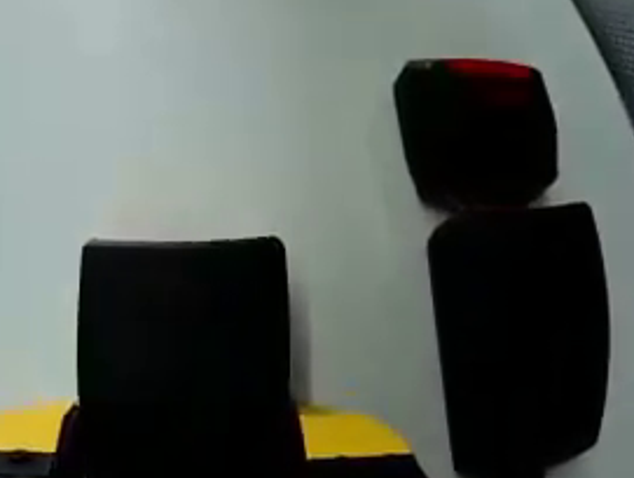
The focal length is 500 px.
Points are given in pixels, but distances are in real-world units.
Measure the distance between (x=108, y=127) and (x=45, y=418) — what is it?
100mm

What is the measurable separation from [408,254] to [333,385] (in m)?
0.046

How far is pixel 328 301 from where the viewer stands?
147 mm

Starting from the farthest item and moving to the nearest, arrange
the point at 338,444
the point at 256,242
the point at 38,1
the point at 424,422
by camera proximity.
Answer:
the point at 38,1 > the point at 424,422 > the point at 256,242 > the point at 338,444

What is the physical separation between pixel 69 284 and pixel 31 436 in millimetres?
62

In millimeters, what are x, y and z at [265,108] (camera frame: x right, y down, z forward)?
(-17, -44, 163)

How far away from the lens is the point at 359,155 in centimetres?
16.3

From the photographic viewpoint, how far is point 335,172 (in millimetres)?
160

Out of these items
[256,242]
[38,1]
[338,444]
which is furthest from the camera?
[38,1]

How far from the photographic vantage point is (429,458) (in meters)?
0.138

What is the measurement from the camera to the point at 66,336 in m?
0.129

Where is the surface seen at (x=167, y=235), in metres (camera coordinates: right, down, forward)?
(-0.044, -0.001, 0.144)

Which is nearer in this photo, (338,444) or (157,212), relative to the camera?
(338,444)

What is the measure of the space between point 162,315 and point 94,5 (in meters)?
0.135

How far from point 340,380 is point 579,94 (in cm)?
15.7

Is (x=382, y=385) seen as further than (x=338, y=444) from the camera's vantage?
Yes

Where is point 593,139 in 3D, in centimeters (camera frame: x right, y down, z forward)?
(12.1, -3.6, 18.7)

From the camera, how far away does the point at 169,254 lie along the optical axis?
0.110 metres

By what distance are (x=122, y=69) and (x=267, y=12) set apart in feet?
0.199

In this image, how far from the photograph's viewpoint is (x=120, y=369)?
0.329ft

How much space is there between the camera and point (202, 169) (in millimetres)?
152

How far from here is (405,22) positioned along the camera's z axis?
0.187 meters

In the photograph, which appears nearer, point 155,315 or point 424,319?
point 155,315
